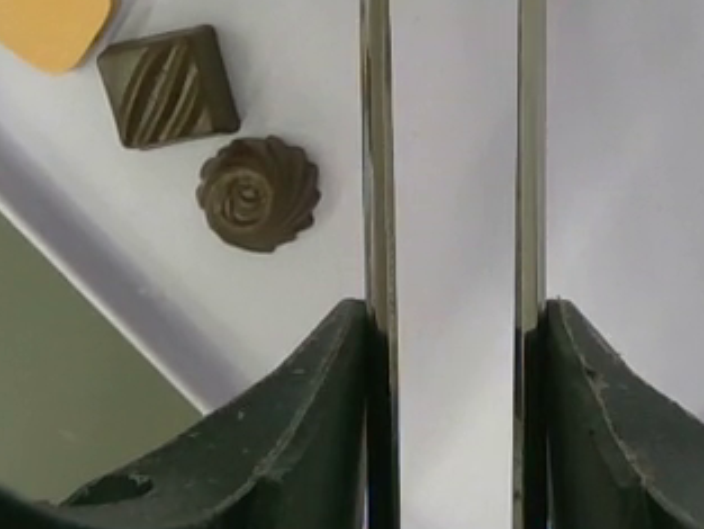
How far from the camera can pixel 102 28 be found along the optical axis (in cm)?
21.4

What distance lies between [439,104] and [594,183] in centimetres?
4.4

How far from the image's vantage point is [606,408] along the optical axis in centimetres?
9.6

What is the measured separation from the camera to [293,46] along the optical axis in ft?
0.71

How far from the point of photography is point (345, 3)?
0.21m

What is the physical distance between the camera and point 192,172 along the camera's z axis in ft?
0.74

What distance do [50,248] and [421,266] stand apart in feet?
0.30

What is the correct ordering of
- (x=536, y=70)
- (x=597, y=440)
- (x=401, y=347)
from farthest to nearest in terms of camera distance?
1. (x=401, y=347)
2. (x=536, y=70)
3. (x=597, y=440)

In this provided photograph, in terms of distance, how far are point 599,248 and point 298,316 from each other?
0.08 metres

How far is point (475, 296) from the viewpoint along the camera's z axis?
22.7 cm

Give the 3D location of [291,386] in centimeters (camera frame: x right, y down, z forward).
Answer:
(-0.7, 1.4, 10.7)

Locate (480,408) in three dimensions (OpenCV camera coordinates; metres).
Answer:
(0.034, 0.038, 0.235)

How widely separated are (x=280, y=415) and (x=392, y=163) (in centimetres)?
13.1

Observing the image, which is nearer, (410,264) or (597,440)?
(597,440)

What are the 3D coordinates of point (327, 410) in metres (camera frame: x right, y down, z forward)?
(-0.003, 0.016, 0.102)

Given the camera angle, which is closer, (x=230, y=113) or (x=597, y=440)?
(x=597, y=440)

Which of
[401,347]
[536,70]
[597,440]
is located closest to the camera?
[597,440]

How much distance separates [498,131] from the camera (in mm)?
216

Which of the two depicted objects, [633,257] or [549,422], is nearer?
[549,422]

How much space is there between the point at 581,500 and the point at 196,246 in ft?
0.54

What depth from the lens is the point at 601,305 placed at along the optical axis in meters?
0.22

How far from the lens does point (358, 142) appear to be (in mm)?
220

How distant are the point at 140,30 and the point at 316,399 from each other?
0.475 ft
